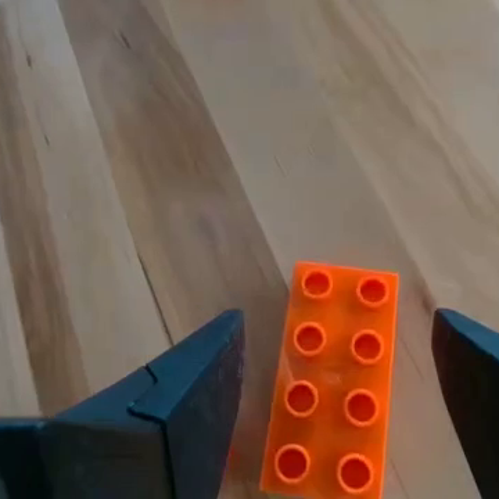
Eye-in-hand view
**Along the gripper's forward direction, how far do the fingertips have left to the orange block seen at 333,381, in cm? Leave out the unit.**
0.5

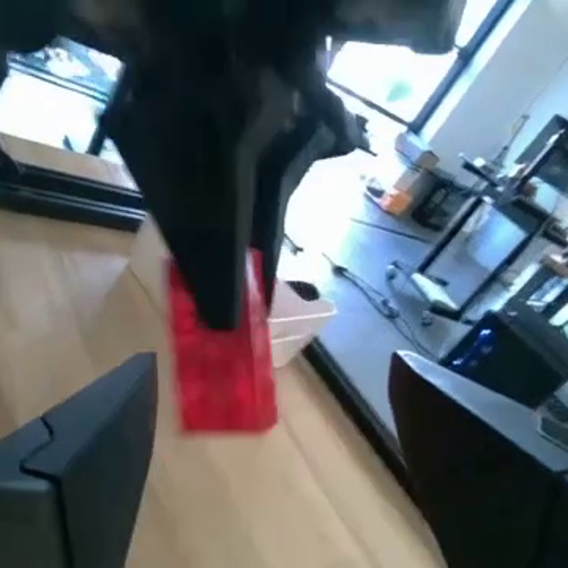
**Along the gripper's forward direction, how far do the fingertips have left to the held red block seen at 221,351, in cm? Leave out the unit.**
3.9

